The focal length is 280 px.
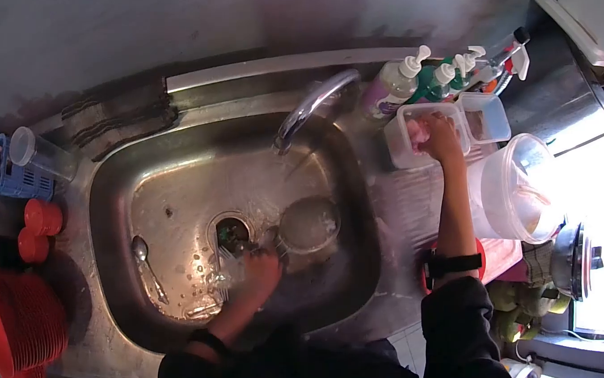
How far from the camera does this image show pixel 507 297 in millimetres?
1072

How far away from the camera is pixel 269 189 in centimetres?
63.6

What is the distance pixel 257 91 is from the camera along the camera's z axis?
50.8 centimetres

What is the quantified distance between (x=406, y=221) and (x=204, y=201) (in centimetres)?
44.7

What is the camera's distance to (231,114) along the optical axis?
495mm

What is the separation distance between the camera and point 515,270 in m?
0.908

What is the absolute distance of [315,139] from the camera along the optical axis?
0.655 metres

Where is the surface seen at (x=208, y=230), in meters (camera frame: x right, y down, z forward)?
(-0.215, 0.098, 0.602)

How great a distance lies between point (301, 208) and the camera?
61.5 cm

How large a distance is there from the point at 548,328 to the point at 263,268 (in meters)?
1.591

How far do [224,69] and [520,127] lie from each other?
2.864ft

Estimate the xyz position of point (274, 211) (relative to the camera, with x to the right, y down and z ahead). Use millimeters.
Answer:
(-63, 51, 631)

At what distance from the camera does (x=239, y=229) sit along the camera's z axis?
2.050ft

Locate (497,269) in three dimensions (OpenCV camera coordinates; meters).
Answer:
(0.475, 0.209, 0.529)

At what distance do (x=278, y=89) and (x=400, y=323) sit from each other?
0.528 m

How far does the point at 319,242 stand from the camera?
555 mm

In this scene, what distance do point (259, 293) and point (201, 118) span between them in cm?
34.1
